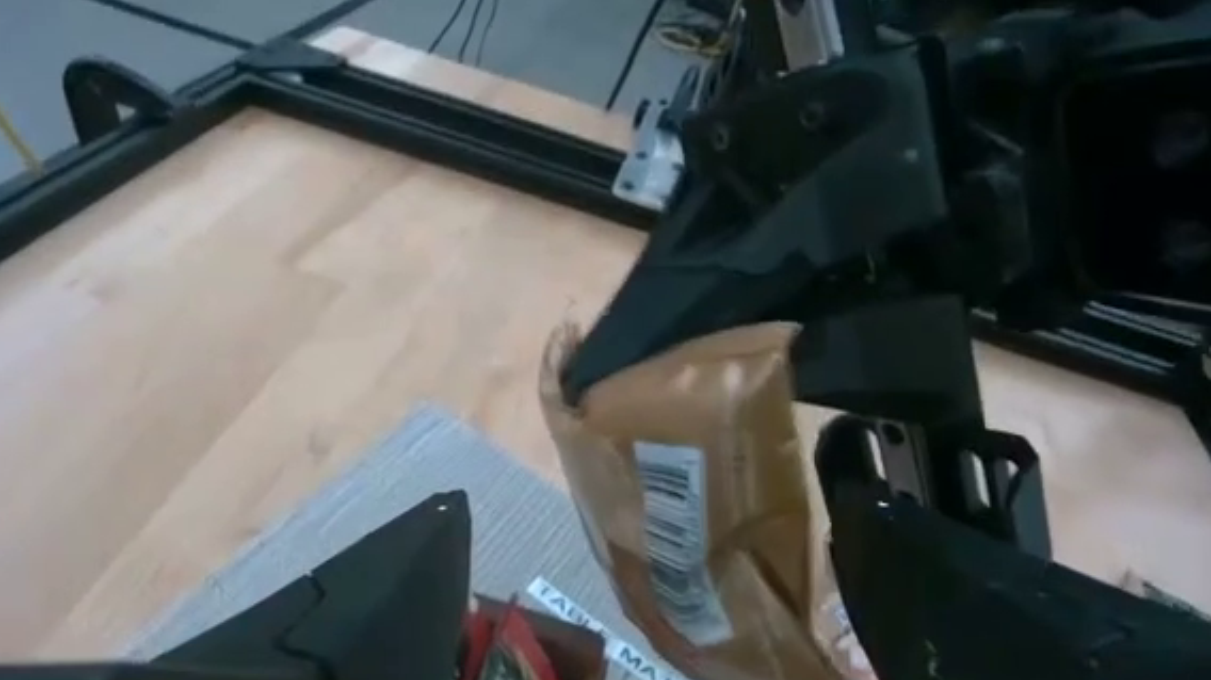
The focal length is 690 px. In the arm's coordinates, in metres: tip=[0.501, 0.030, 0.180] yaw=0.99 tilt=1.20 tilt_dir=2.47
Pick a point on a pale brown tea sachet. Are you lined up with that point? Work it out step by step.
Pale brown tea sachet: pixel (693, 523)
Spot straight below the gripper: (640, 512)
Gap right in the picture ≈ 0.009 m
Gap up in the picture ≈ 0.000 m
Picture right, in the arm's axes = (cos(yaw), sin(yaw)) = (cos(0.99), sin(0.99)) = (0.549, 0.836)
Picture up, in the arm's axes = (-sin(yaw), cos(yaw)) = (-0.836, 0.549)
Move = gap right × picture right + gap up × picture up = 0.009 × (0.549, 0.836) + 0.000 × (-0.836, 0.549) = (0.005, 0.008) m
Target = tip + move = (0.501, 0.030) + (0.005, 0.008) = (0.506, 0.038) m
Length of the move = √(0.005² + 0.008²) = 0.009 m
Lined up (within 0.02 m)? 0.009 < 0.02, so yes
